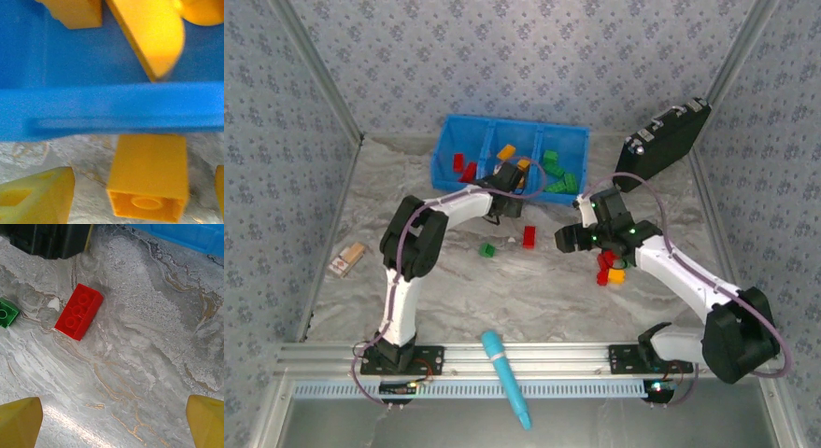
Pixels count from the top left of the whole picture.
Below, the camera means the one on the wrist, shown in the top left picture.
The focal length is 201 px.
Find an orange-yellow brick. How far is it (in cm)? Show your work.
Location: (149, 181)
Edge pixels: (109, 178), (188, 178)
Apparent size = 188 - 109 = 79 px
Actual size ≈ 3.2 cm
Depth = focal length × actual size / apparent size = 201 × 3.2 / 79 = 8.1 cm
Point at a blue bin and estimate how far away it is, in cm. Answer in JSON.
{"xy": [138, 109], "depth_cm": 5.1}
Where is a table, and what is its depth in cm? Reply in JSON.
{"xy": [76, 158], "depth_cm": 11.0}
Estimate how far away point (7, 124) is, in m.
0.053
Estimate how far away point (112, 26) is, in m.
0.109
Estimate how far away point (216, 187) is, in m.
0.091
